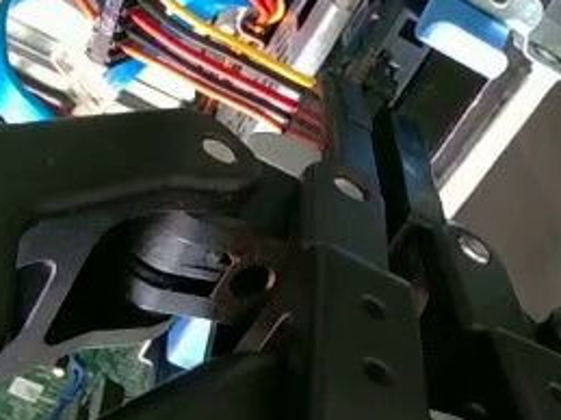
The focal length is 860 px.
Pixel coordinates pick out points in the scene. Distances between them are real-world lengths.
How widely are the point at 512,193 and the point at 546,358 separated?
0.181 meters

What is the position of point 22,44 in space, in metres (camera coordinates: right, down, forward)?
(-0.093, -0.060, 0.311)

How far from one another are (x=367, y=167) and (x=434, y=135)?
3.6 centimetres

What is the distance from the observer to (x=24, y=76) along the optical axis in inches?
12.40

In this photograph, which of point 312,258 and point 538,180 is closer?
point 312,258

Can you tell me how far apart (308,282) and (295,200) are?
27mm

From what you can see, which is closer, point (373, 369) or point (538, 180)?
point (373, 369)

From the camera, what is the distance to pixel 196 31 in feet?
0.504

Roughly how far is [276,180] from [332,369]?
4.5cm

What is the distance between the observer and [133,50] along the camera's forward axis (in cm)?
15.5

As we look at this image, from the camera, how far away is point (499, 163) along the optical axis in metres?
0.294

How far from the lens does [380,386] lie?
84 millimetres

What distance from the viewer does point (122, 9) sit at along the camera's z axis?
15.0 cm

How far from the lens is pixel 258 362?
0.092m

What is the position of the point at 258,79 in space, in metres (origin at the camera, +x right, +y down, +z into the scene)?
(-0.004, -0.024, 0.157)

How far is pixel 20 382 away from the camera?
382 mm

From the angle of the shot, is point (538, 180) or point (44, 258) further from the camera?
point (538, 180)

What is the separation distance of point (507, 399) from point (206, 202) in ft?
0.145

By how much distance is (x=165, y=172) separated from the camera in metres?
0.104

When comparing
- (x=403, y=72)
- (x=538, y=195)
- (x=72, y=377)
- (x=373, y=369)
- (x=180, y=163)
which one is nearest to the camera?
(x=373, y=369)

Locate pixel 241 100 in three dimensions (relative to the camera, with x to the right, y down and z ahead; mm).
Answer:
(-7, -20, 159)

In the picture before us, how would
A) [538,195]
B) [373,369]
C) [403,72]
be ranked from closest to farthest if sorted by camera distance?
[373,369] < [403,72] < [538,195]
